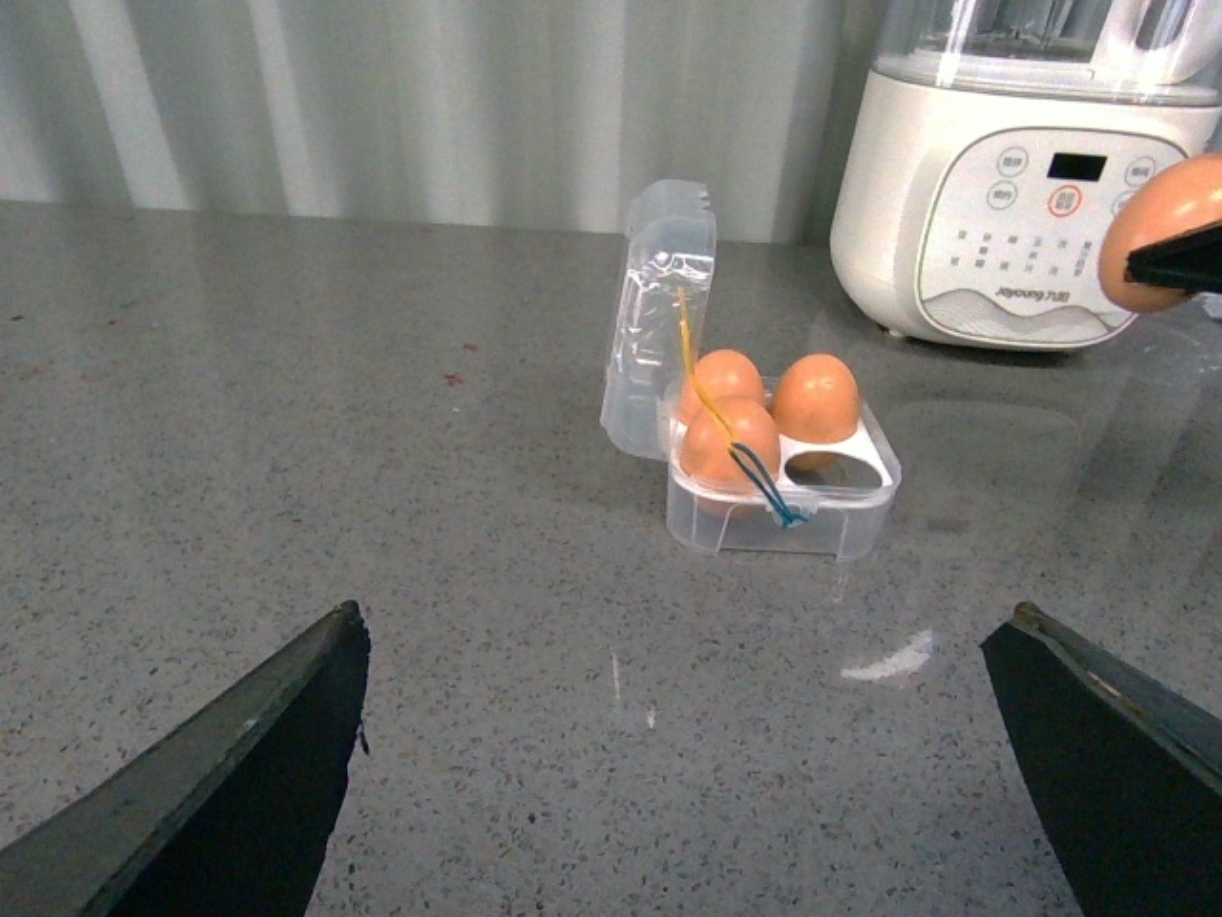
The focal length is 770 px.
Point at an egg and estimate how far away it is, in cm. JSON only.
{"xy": [816, 402], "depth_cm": 34.8}
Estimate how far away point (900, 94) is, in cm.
48.2
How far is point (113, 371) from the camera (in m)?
0.457
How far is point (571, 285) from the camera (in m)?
0.637
